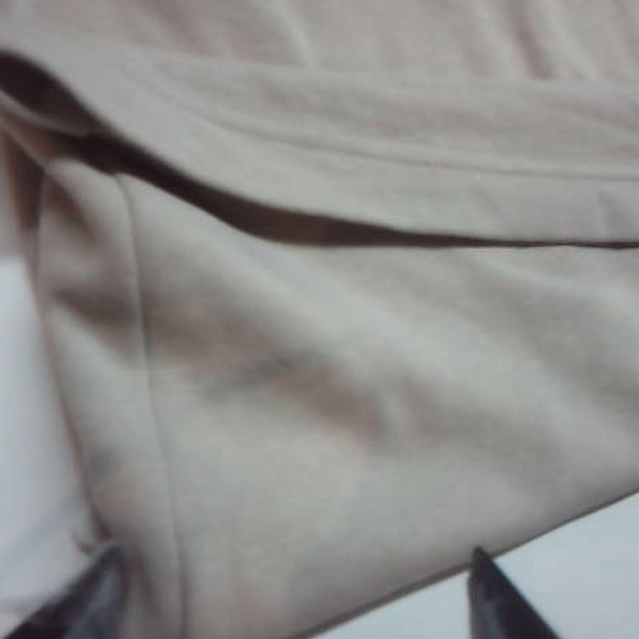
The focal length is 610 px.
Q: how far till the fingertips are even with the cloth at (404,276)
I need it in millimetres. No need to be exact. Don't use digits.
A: seventy-four millimetres
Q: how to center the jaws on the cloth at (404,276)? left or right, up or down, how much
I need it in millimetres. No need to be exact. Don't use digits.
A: right: twenty-two millimetres and up: sixteen millimetres
